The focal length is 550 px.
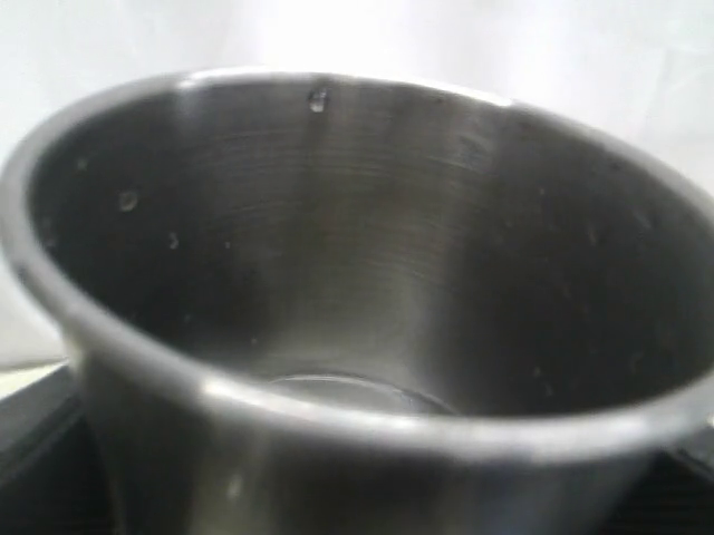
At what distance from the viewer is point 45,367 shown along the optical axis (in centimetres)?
34.2

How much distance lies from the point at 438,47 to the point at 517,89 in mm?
69

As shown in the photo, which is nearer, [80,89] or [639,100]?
[80,89]

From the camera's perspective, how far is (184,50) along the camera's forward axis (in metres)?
0.279

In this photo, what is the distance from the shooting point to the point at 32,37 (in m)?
0.253

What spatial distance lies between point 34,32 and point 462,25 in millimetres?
228

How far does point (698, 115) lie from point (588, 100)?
0.114 m

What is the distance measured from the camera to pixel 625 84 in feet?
1.302

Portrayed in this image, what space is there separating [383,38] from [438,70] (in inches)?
1.73

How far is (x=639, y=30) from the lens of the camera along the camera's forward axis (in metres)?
0.378

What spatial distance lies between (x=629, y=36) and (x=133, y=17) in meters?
0.315

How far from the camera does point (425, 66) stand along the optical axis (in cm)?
33.7

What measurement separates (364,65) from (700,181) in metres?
0.334

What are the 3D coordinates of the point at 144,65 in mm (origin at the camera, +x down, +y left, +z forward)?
(-88, 105, 275)

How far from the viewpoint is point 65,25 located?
0.255m

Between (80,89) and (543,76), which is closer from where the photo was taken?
(80,89)

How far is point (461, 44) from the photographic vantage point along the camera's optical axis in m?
0.338

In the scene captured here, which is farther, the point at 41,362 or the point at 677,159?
the point at 677,159

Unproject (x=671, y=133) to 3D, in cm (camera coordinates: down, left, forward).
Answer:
(-8.6, -24.9, 43.7)

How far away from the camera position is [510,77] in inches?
14.25

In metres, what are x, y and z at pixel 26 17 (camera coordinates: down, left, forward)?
(-0.101, 0.147, 0.248)
